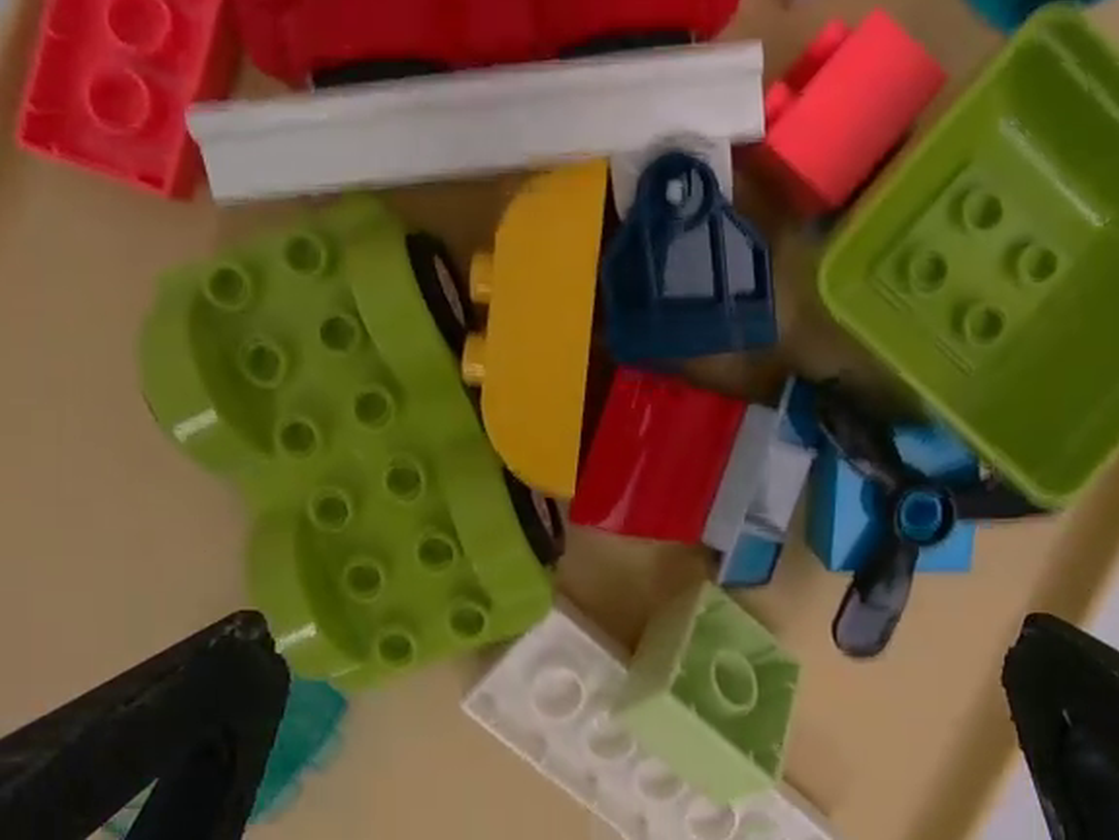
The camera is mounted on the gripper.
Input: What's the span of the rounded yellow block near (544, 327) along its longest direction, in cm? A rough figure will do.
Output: 6 centimetres.
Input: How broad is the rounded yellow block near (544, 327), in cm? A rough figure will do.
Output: 2 centimetres.
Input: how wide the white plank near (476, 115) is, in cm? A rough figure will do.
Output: 2 centimetres.
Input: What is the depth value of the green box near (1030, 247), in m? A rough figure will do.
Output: 0.16 metres.
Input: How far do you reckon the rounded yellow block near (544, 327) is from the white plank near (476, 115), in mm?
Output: 40 millimetres.
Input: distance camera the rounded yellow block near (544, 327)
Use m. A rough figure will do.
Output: 0.14 metres.
